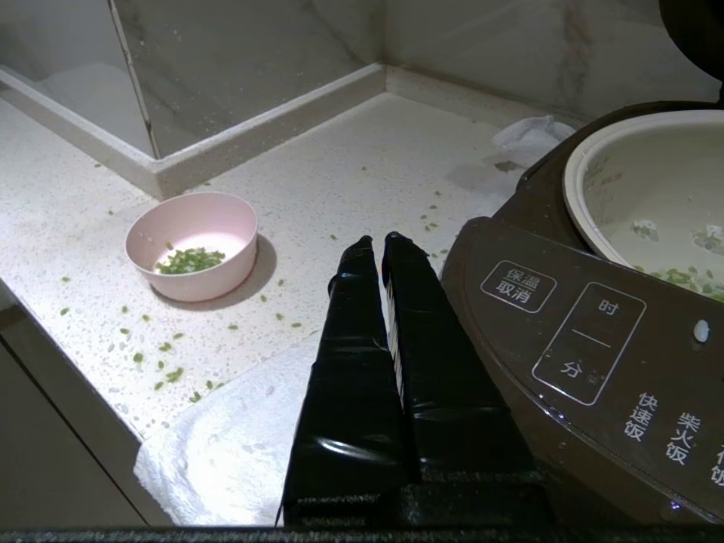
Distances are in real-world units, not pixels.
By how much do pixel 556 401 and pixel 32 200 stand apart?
23.66 inches

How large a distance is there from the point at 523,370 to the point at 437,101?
633mm

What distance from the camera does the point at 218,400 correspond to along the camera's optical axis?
34.7cm

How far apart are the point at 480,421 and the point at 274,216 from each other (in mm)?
469

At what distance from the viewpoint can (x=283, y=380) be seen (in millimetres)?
360

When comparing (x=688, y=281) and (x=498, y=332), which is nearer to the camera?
(x=498, y=332)

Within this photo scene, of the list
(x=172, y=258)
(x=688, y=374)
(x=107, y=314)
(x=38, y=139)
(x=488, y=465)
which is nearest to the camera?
(x=488, y=465)

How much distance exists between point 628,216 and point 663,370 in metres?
0.25

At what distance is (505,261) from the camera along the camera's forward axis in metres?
0.18

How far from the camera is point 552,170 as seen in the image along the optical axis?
29.5 cm

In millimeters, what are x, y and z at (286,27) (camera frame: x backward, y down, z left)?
(-584, -297, 94)

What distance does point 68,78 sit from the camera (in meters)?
0.57

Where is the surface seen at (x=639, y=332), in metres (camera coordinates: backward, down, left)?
(-0.152, 0.019, -0.086)

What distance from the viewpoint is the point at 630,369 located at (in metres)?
0.14

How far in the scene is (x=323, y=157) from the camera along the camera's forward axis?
0.61m

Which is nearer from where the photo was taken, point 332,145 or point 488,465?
point 488,465

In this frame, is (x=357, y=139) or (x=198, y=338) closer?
(x=198, y=338)

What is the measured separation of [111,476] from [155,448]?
49.8 centimetres

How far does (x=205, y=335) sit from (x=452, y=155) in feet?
1.26

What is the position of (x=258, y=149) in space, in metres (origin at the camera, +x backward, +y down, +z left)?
(-0.612, -0.155, 0.134)

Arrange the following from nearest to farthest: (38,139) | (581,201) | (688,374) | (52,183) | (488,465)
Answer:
(488,465) < (688,374) < (581,201) < (52,183) < (38,139)

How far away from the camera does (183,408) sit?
0.35m

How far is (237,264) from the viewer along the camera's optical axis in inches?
16.12
